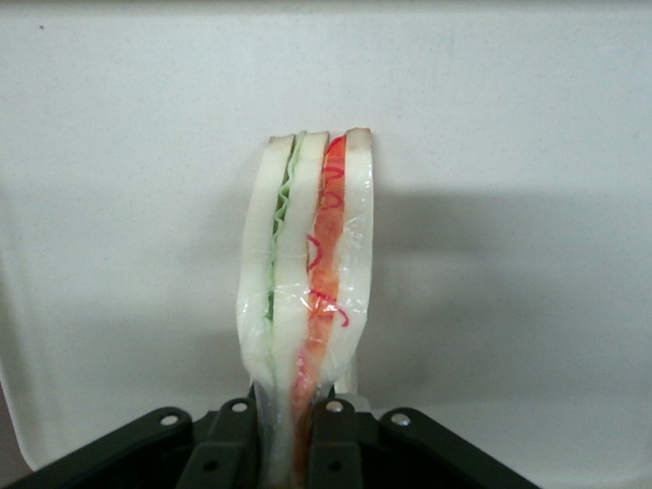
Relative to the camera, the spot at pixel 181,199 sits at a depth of 192 mm.
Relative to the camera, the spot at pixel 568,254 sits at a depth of 194 mm.
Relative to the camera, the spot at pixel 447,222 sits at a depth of 191 mm.
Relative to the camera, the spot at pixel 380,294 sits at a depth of 203 mm.
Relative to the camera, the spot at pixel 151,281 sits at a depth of 206 mm.
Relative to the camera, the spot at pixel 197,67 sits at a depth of 175 mm.
